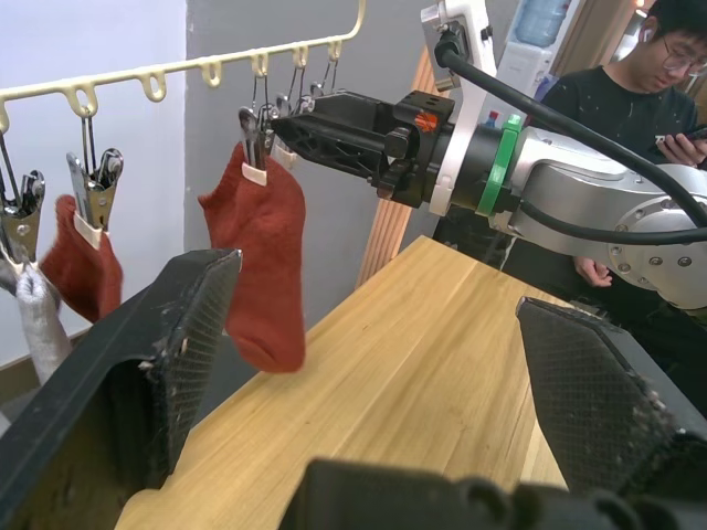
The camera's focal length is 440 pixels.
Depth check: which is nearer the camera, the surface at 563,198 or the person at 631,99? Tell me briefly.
That's the surface at 563,198.
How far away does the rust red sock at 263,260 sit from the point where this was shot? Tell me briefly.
About 309 mm.
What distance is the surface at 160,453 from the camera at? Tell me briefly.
Estimated at 67 mm.
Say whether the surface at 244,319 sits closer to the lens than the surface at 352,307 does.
Yep.
